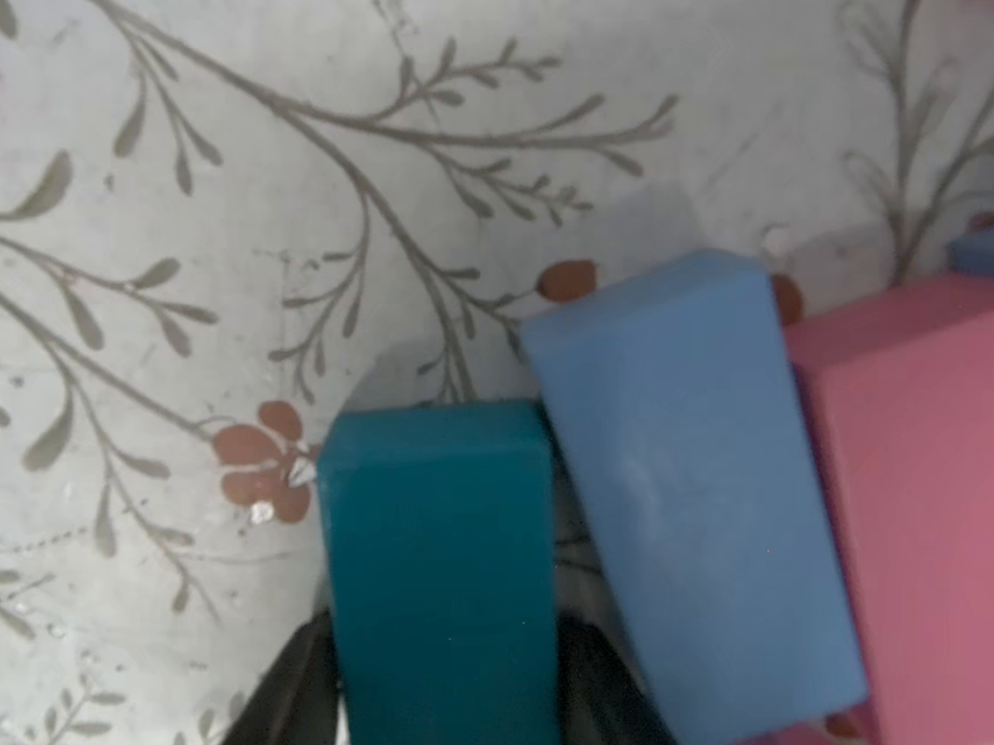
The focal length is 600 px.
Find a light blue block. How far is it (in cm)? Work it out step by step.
Location: (689, 492)
Edges: (595, 543), (814, 464)
Size in pixels = √((814 - 595)² + (543 - 464)²) = 233 px
True size ≈ 2.9 cm
Distance from the camera = focal length × true size / size in pixels = 600 × 2.9 / 233 = 7.5 cm
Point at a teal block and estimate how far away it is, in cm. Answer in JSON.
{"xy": [438, 521], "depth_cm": 7.7}
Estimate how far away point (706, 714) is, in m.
0.084
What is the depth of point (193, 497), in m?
0.091
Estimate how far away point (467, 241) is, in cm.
8.3
